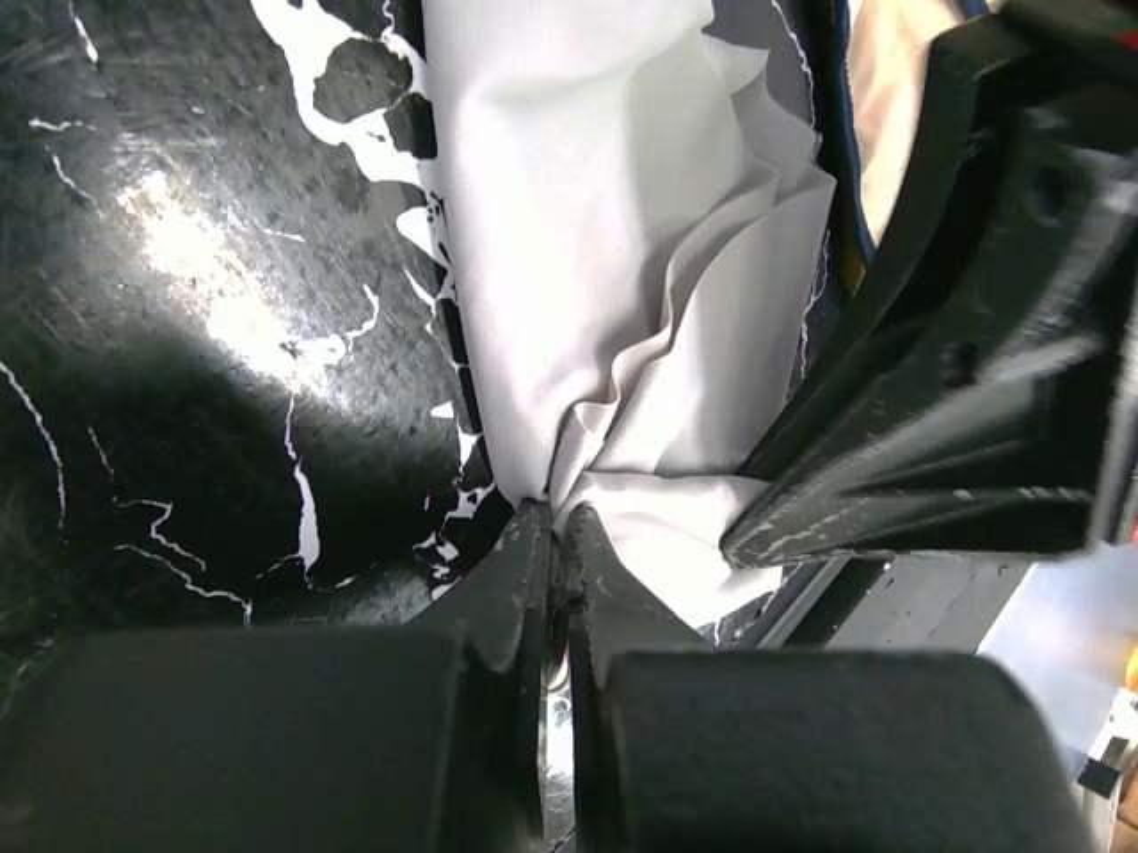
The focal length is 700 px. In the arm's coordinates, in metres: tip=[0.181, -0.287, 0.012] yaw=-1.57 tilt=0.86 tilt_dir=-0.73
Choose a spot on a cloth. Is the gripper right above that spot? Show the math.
Cloth: pixel (637, 203)
Where the gripper would land: (544, 513)
Gap right in the picture ≈ 0.023 m
Gap up in the picture ≈ 0.067 m
Picture right, in the arm's axes = (cos(yaw), sin(yaw)) = (cos(-1.57), sin(-1.57)) = (0.001, -1.000)
Picture up, in the arm's axes = (-sin(yaw), cos(yaw)) = (1.000, 0.001)
Move = gap right × picture right + gap up × picture up = 0.023 × (0.001, -1.000) + 0.067 × (1.000, 0.001) = (0.067, -0.023) m
New position = tip + move = (0.181, -0.287) + (0.067, -0.023) = (0.248, -0.310) m
Distance to move = √(0.067² + (-0.023)²) = 0.071 m
Lined up (within 0.02 m)? 0.071 ≥ 0.02, so no
